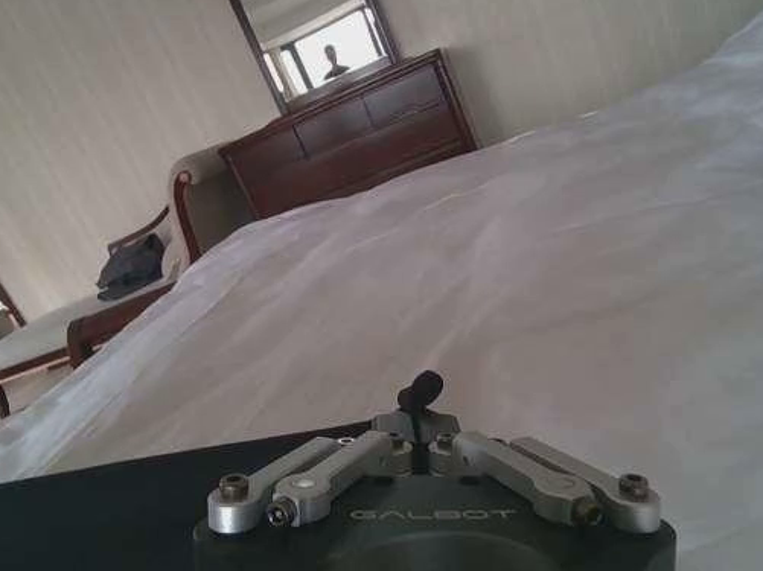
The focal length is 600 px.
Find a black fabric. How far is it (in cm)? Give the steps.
Position in the image: (134, 267)
Edge pixels: (98, 283), (162, 251)
Span in pixels = √((162 − 98)² + (283 − 251)²) = 72 px
Real span ≈ 39.0 cm
Distance from the camera = focal length × real span / span in pixels = 600 × 39.0 / 72 = 325.0 cm
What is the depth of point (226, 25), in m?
3.18
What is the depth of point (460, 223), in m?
0.72
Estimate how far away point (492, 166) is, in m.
1.02
